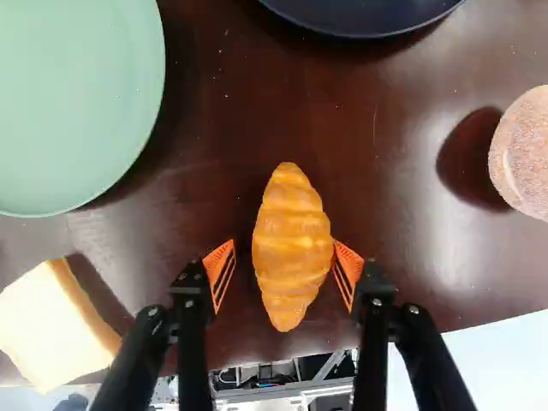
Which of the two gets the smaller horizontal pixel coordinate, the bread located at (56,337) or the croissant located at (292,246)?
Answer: the bread
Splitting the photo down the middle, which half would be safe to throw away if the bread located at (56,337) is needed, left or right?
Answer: right
